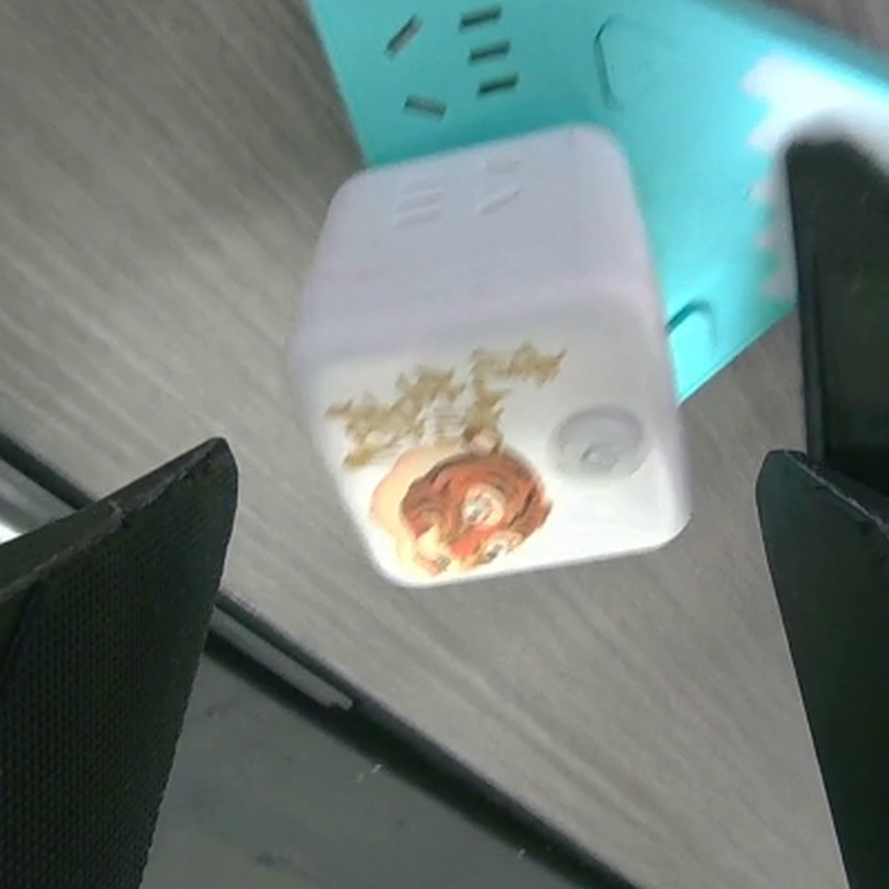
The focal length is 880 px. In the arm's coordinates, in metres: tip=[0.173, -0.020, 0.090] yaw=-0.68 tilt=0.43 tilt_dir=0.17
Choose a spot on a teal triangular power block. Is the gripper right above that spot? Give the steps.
Teal triangular power block: pixel (481, 16)
Going straight down, the gripper lands at: (504, 467)
Error right in the picture ~ 0.010 m, after correcting for the viewing angle (in raw pixels, the point is left of the landing spot)
Error up in the picture ~ 0.064 m
Picture right, in the arm's axes = (cos(yaw), sin(yaw)) = (cos(-0.68), sin(-0.68)) = (0.778, -0.629)
Picture up, in the arm's axes = (-sin(yaw), cos(yaw)) = (0.629, 0.778)
Move = error right * picture right + error up * picture up = 0.010 * (0.778, -0.629) + 0.064 * (0.629, 0.778) = (0.048, 0.044) m
New position = tip + move = (0.173, -0.020) + (0.048, 0.044) = (0.221, 0.024) m
Distance to move = sqrt(0.048**2 + 0.044**2) = 0.065 m
Lined up (within 0.02 m)? 0.065 >= 0.02, so no
